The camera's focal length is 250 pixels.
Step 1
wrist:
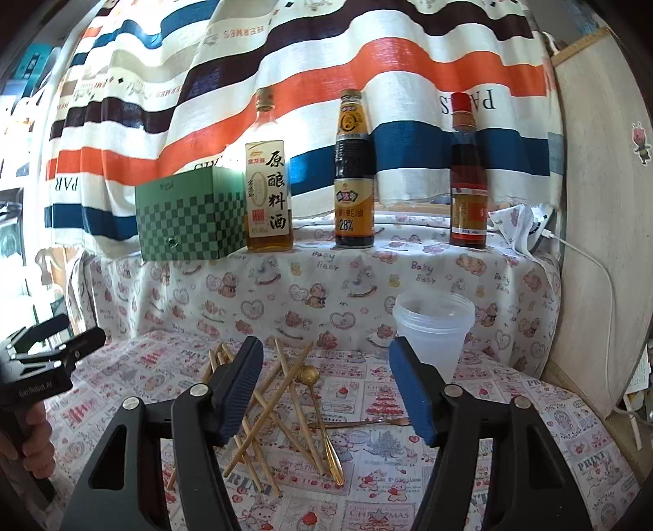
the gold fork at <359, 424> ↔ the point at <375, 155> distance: 341 millimeters
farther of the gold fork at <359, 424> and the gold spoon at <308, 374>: The gold spoon
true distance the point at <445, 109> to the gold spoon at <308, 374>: 464 millimeters
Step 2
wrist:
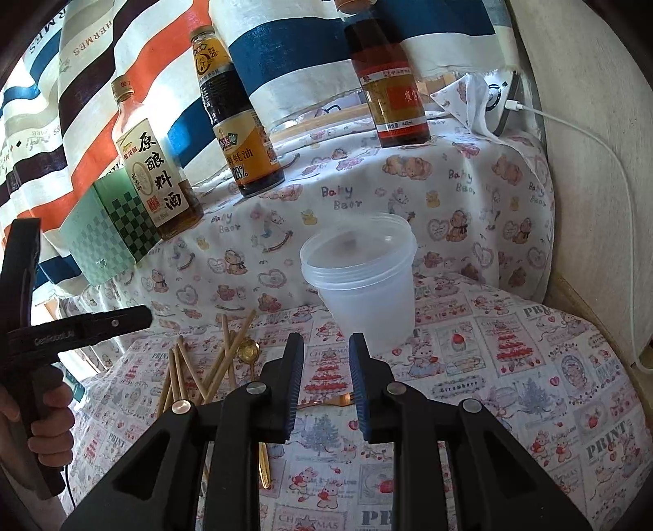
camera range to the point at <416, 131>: 231 millimeters
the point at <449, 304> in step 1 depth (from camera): 293 millimeters
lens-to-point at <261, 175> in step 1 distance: 325 millimeters
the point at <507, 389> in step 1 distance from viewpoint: 235 millimeters
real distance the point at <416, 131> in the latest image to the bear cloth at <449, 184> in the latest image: 70 millimeters
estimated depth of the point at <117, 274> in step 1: 398 millimeters
